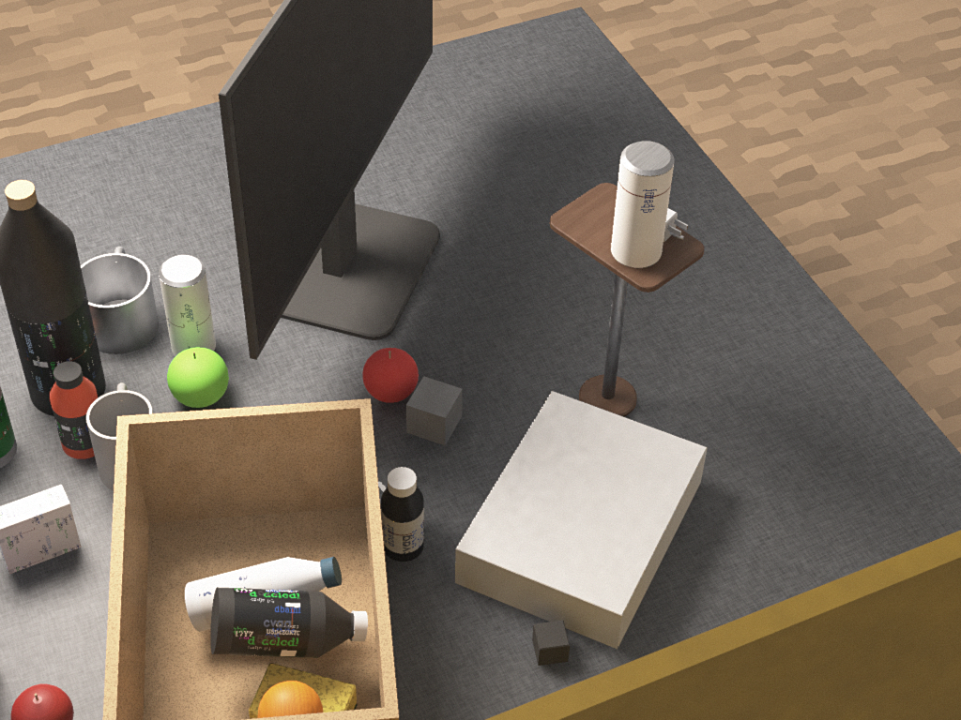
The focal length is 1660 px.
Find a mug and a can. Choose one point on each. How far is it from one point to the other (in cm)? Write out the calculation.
Mug: at (116, 288), depth ≈ 204.2 cm
Can: at (642, 203), depth ≈ 166.3 cm
Gap in the image plane ≈ 61.2 cm
Depth gap = 204.2 - 166.3 = 37.9 cm
Total distance = √(gap in the image plane² + depth gap²) = √(61.2² + 37.9²) = 72.0 cm
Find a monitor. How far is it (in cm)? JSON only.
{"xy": [313, 164], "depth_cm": 184.2}
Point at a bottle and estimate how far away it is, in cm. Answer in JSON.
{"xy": [403, 516], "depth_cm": 174.1}
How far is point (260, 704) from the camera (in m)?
1.582
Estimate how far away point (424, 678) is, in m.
1.701
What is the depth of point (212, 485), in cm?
178.9
